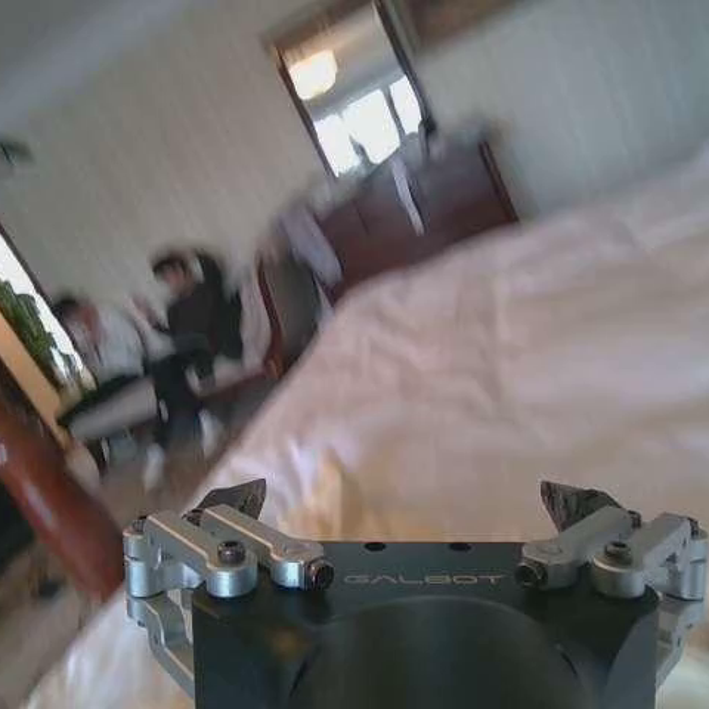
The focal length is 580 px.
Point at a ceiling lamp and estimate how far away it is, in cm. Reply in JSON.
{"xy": [315, 73], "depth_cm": 334.9}
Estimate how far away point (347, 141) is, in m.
3.455
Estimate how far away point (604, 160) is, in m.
3.279
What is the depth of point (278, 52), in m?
3.344
